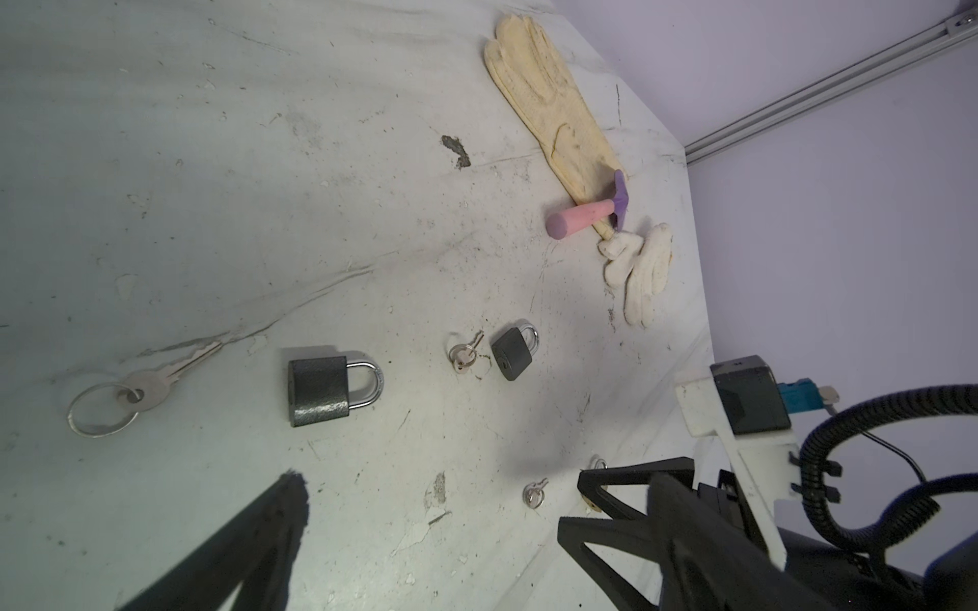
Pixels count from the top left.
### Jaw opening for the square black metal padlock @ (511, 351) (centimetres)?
3.4 centimetres

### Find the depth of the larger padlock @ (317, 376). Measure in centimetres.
18.2 centimetres

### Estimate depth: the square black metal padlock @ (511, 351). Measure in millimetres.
277 millimetres

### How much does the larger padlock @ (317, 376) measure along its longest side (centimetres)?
5.2 centimetres

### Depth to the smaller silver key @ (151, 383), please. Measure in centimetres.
15.0 centimetres

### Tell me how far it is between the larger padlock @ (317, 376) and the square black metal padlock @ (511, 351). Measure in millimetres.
146 millimetres

